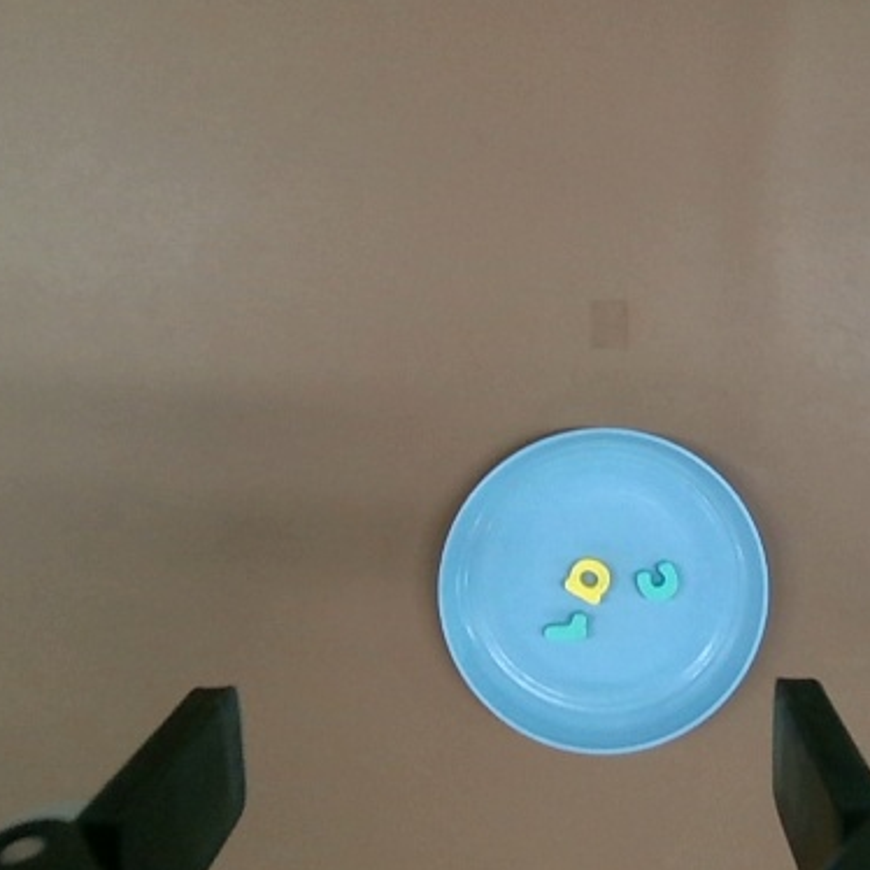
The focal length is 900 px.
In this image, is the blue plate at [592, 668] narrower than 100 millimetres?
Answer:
no
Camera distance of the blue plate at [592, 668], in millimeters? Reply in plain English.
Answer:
The depth of the blue plate at [592, 668] is 561 millimetres.
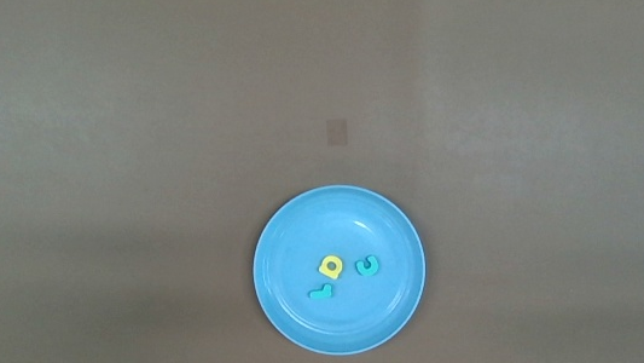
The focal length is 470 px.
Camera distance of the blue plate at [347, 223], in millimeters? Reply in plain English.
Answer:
The depth of the blue plate at [347, 223] is 555 millimetres.
